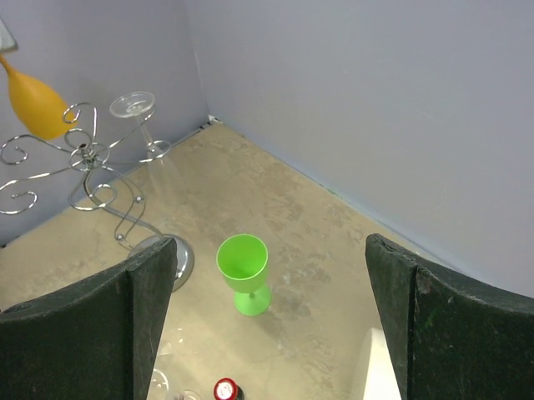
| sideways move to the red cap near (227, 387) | left by 7 centimetres |
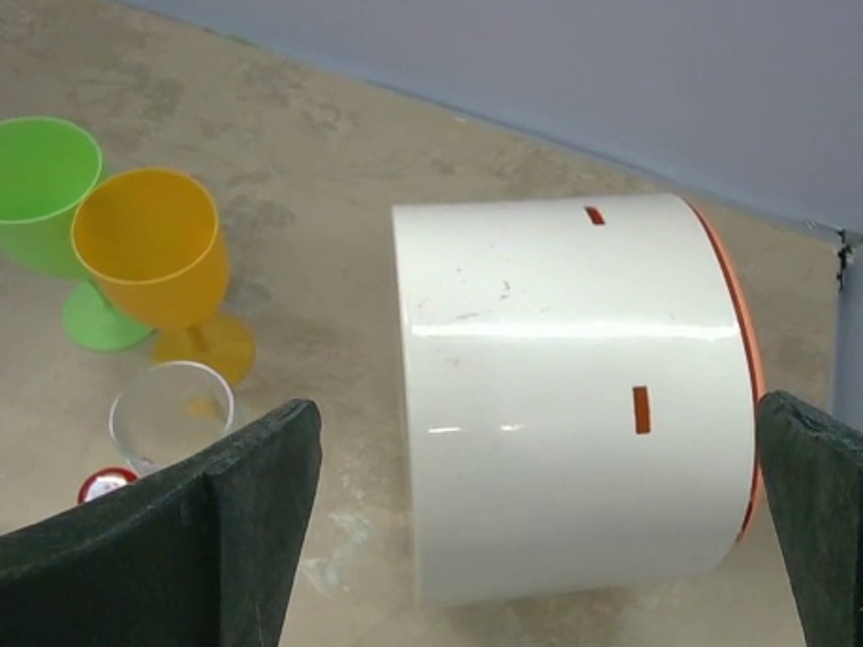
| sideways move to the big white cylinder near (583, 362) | right by 2 centimetres |
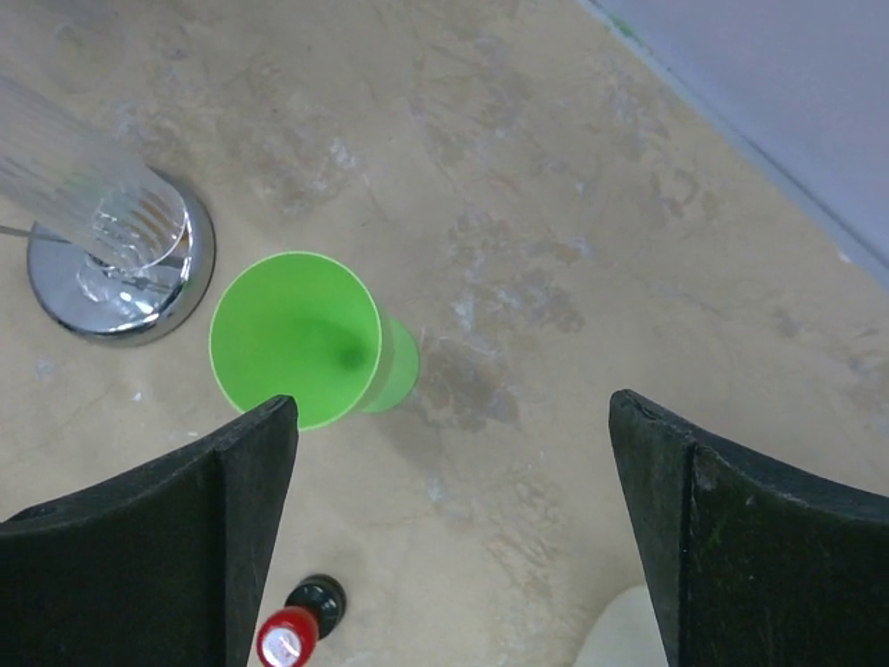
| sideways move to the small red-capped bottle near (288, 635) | left by 10 centimetres |
